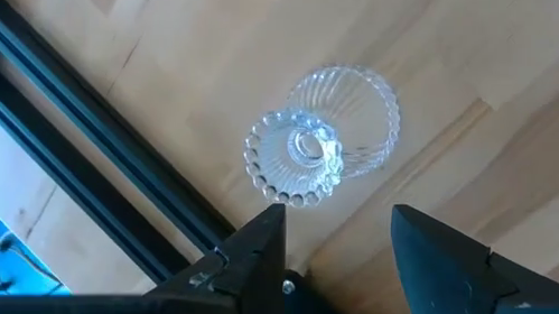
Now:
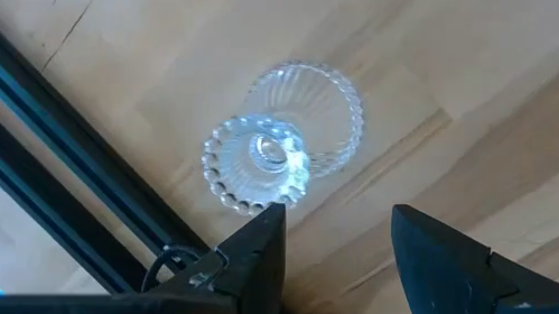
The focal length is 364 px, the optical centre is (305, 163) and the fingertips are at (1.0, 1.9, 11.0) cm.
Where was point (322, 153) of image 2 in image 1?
[358, 147]
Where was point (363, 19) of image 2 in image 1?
[391, 18]
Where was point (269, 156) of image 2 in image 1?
[306, 153]
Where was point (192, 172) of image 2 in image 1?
[239, 179]
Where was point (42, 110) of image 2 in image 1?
[106, 130]
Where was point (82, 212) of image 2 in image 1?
[142, 222]
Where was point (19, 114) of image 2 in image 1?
[88, 135]
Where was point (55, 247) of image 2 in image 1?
[123, 256]
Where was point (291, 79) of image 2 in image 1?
[325, 81]
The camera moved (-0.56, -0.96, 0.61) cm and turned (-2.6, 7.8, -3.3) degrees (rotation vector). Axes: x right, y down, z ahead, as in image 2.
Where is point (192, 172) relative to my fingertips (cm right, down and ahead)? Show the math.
In image 1: (239, 179)
Lens distortion: small
Corrected for the turn = (239, 179) rotated by (2.6, -7.8, 3.3) degrees = (186, 157)
Parallax in y = 157 − 172 = -15 px
Pixels from centre = 157 − 163 = -6 px
Depth = (focal length × move down − pixels from centre × move ahead) ÷ parallax = (364 × (-0.96) − (-6) × 0.61) ÷ (-15) = (-349.44 − (-3.66)) ÷ (-15) = -345.78 ÷ (-15) = 23.1 cm
Right of the camera = (x − centre x) × depth ÷ focal length = (192 − 305) × 23.1 ÷ 364 = -7.2 cm
Down from the camera = (y − centre y) × depth ÷ focal length = (172 − 163) × 23.1 ÷ 364 = 0.6 cm
Offset = (right, down, depth) − fingertips = (-7.2, 0.6, 23.1) − (1.0, 1.9, 11.0) = (-8.2, -1.3, 12.1) cm
Between the fingers? no
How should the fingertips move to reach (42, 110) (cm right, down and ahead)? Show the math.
In image 1: (106, 130)
Lens distortion: small, but there's too little parallax to triangulate reliably
Estimated depth ≈ 22.6 cm
Right of the camera ≈ -16.6 cm
Down from the camera ≈ -3.3 cm
Offset = (right, down, depth) − fingertips = (-16.6, -3.3, 22.6) − (1.0, 1.9, 11.0) = (-17.6, -5.2, 11.6) cm
Between the fingers? no
